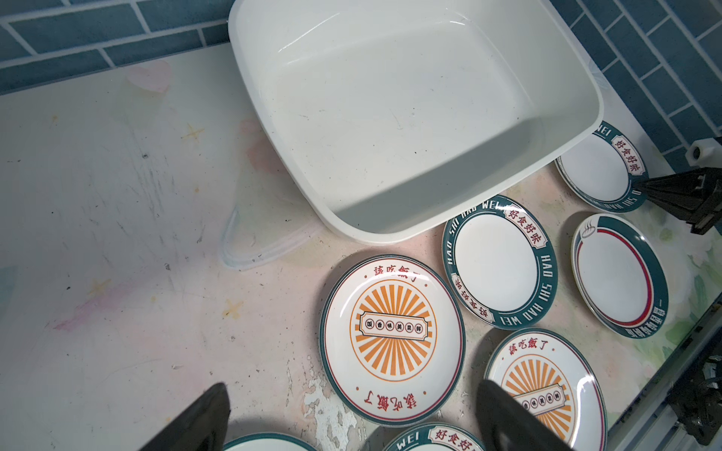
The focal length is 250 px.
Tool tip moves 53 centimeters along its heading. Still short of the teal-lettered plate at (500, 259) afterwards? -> Nope.
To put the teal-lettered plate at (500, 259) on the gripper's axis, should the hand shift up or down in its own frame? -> Down.
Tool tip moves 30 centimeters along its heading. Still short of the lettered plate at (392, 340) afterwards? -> Nope.
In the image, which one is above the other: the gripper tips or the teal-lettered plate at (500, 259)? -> The teal-lettered plate at (500, 259).
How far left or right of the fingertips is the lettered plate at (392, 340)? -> Right 4.7 centimeters.
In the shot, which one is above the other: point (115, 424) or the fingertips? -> The fingertips.
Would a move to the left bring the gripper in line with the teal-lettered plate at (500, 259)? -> Nope.
